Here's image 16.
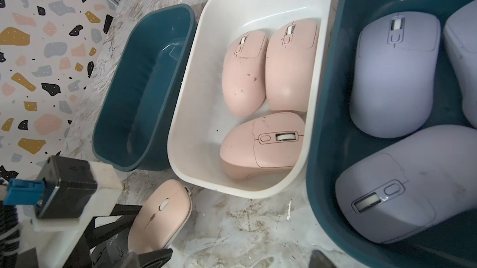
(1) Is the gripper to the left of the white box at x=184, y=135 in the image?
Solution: no
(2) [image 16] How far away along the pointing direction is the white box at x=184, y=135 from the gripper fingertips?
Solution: ~17.6 centimetres
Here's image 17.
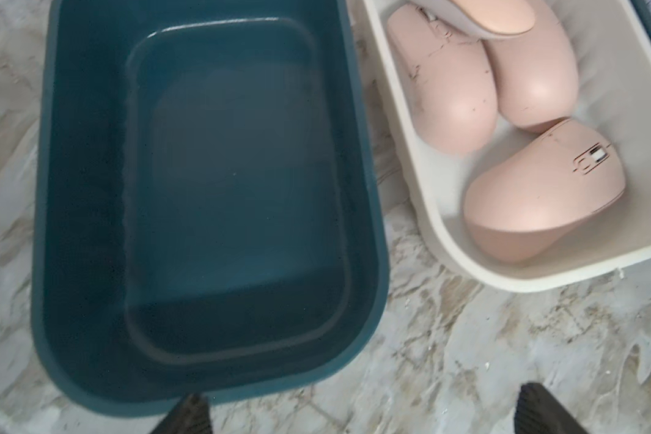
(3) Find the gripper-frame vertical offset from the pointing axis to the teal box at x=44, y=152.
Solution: 0.8 centimetres up
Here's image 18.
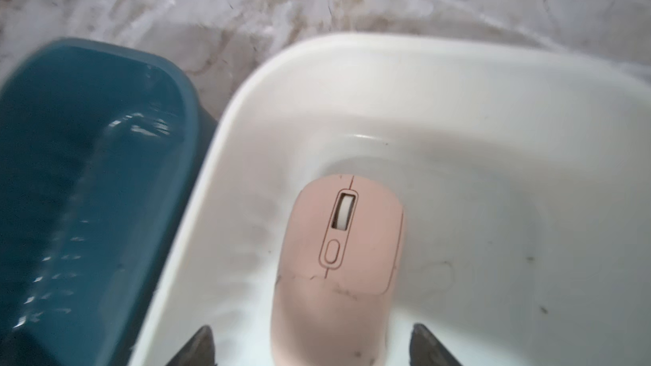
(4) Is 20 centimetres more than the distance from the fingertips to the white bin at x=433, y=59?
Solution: yes
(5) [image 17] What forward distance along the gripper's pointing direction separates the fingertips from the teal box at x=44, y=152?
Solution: ~12.2 centimetres
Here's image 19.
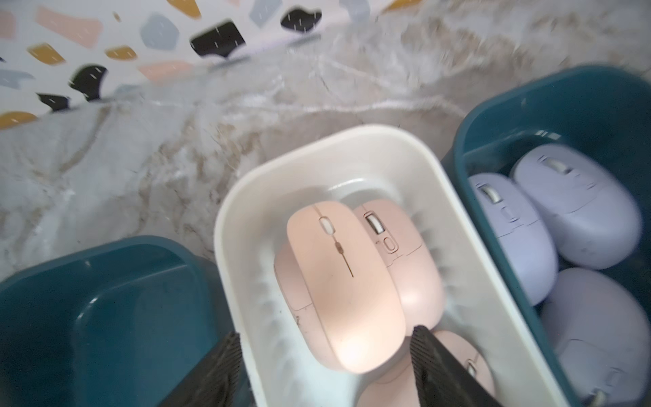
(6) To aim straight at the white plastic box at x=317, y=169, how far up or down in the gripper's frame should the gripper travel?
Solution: 3.7 centimetres up
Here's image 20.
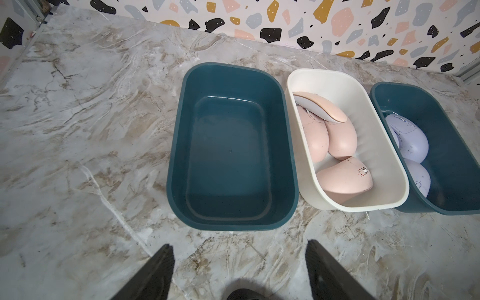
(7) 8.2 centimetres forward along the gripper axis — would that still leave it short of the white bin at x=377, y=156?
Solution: yes
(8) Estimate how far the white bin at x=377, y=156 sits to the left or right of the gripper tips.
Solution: 24.2 centimetres to the right
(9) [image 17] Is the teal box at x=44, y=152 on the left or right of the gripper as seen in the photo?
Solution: left
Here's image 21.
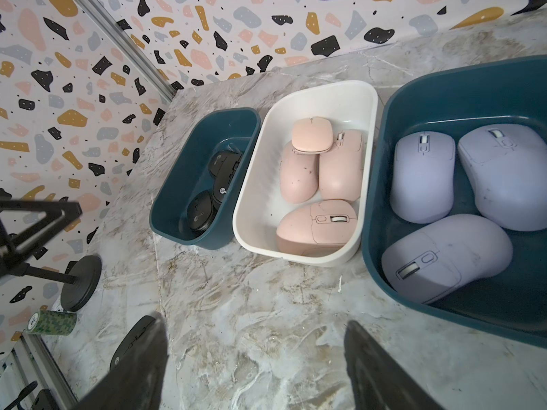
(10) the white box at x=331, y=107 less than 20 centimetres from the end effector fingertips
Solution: no
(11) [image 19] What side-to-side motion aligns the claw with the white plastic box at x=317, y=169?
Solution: 0.3 centimetres to the left
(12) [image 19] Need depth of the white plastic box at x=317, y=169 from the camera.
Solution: ~17.0 centimetres
